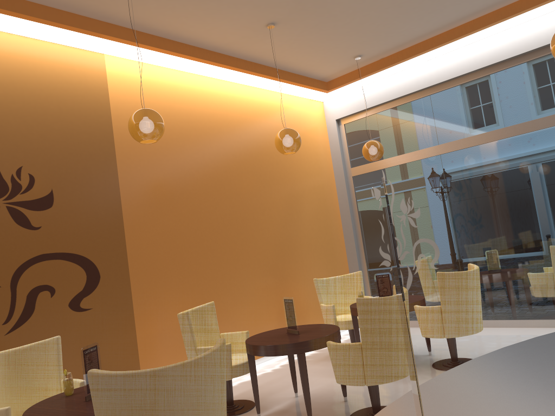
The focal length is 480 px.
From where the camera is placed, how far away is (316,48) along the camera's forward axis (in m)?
6.31

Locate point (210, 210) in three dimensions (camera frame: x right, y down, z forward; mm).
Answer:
(-851, 38, 6061)

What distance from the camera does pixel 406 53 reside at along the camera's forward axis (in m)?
6.75

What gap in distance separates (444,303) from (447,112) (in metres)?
3.24

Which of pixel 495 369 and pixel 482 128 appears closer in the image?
pixel 495 369

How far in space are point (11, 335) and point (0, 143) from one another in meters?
1.72

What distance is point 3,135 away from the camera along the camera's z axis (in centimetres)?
442

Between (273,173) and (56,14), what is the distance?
350 centimetres

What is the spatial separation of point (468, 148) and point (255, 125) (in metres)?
3.02

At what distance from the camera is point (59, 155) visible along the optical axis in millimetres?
4771

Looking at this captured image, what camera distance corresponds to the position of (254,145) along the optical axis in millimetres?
6853

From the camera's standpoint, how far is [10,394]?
369 cm

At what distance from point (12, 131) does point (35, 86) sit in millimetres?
535

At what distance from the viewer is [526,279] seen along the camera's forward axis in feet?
20.6

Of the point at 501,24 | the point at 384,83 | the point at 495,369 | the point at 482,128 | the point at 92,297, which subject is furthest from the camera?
the point at 384,83

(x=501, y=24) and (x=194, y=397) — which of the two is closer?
(x=194, y=397)

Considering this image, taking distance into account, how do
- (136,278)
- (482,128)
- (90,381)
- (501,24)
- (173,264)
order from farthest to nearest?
(482,128) > (501,24) > (173,264) > (136,278) > (90,381)

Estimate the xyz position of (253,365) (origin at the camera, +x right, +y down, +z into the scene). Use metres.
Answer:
(-0.22, 1.41, 4.31)

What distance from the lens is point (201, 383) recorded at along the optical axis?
2.38m

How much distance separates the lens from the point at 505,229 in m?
6.43

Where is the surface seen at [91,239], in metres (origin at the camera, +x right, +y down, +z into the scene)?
(-1.89, 0.32, 4.87)

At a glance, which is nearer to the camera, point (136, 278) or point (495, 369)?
point (495, 369)

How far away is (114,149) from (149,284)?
152cm
